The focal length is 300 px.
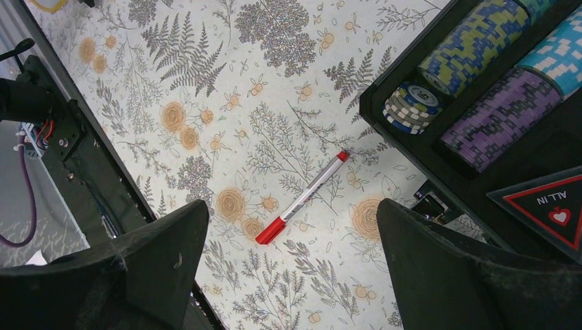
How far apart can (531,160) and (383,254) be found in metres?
0.150

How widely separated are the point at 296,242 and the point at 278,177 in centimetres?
7.5

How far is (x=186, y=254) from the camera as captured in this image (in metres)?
0.118

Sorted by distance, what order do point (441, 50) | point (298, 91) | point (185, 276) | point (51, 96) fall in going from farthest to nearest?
point (51, 96) → point (298, 91) → point (441, 50) → point (185, 276)

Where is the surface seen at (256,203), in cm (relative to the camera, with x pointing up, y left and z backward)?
(-4.1, 4.4, -35.3)

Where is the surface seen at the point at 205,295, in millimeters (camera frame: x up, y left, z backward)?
(-164, 114, -381)

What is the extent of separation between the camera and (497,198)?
21.9 cm

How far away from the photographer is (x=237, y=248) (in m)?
0.363

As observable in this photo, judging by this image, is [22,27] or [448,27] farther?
[22,27]

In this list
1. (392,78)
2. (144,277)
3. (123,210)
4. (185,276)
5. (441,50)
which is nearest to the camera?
(144,277)

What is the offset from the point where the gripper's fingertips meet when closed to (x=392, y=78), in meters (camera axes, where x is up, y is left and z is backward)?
(0.094, -0.083, -0.097)

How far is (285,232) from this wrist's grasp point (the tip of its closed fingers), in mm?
197

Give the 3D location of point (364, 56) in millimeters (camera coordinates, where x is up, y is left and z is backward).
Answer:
(115, -73, -304)

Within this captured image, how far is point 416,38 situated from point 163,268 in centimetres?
24.2

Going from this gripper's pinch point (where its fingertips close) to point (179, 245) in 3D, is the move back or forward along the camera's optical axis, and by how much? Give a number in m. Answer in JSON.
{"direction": "back", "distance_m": 0.039}

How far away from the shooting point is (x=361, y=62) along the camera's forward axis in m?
0.306

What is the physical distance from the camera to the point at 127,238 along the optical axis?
93 millimetres

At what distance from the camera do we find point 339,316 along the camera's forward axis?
31.5 centimetres

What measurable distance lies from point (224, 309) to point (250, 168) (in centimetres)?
18.0

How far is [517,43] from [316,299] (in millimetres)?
293

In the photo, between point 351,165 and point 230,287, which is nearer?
point 351,165

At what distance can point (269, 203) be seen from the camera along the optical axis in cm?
34.6

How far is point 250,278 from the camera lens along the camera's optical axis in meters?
0.356

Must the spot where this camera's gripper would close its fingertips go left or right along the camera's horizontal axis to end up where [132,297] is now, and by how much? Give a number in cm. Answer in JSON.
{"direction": "left", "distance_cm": 4.3}

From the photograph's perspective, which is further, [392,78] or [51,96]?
[51,96]

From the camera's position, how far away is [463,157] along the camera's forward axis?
21.5 centimetres
